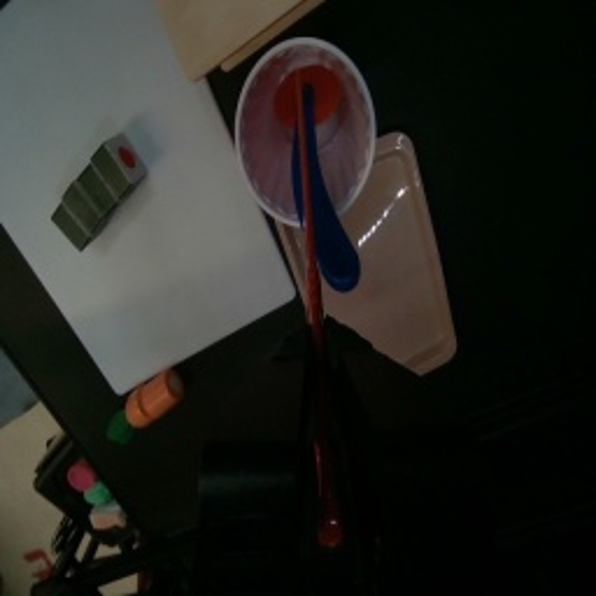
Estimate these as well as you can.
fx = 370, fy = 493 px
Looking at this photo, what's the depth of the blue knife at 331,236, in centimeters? Looks like 25.8 cm.
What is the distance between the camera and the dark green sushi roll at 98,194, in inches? Approximately 14.1 in.
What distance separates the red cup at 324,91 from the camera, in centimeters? I'd estimate 29.9 cm.
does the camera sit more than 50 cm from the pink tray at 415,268 No
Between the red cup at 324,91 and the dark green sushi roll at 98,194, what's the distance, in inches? 9.2 in
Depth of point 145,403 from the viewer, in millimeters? Roughly 462 mm.
